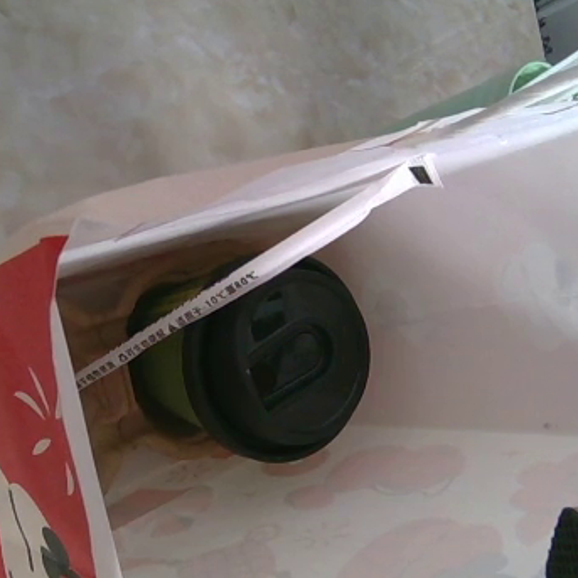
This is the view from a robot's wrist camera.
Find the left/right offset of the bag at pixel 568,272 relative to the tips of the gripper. 12.4 cm to the right
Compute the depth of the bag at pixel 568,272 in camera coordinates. about 23.7 cm
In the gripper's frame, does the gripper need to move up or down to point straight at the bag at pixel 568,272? down
